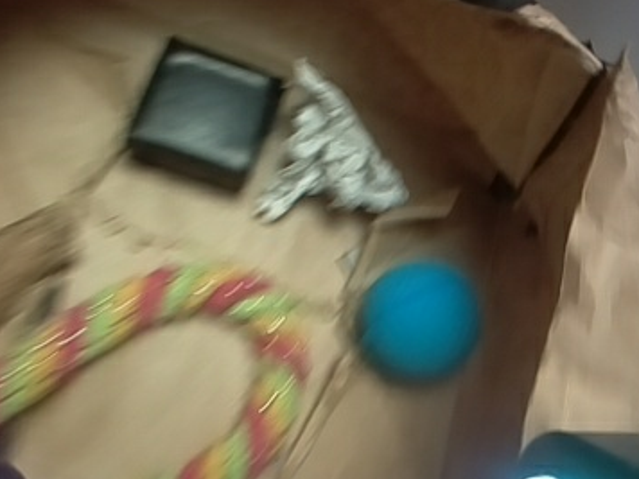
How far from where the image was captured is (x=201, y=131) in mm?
214

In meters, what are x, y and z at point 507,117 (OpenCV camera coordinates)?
(0.058, -0.038, 0.191)

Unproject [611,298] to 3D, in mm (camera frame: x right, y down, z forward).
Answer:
(74, 15, 156)

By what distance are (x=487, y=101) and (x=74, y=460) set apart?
183 millimetres

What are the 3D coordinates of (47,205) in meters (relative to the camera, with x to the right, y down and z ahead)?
(-0.100, -0.013, 0.211)

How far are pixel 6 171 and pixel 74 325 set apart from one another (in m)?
0.067

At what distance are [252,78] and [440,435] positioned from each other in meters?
0.154

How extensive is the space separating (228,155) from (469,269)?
105 mm

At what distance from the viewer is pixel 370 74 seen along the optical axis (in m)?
0.244

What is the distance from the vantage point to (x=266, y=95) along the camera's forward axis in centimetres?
22.3

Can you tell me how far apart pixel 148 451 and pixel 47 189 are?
0.104 meters

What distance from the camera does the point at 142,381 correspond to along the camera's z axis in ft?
0.674

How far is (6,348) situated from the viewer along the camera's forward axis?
19.1cm

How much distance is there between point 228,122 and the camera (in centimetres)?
21.7

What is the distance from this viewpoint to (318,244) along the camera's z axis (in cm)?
23.7

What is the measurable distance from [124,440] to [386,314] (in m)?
0.103

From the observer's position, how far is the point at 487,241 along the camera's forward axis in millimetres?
245

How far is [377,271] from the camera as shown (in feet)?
0.775
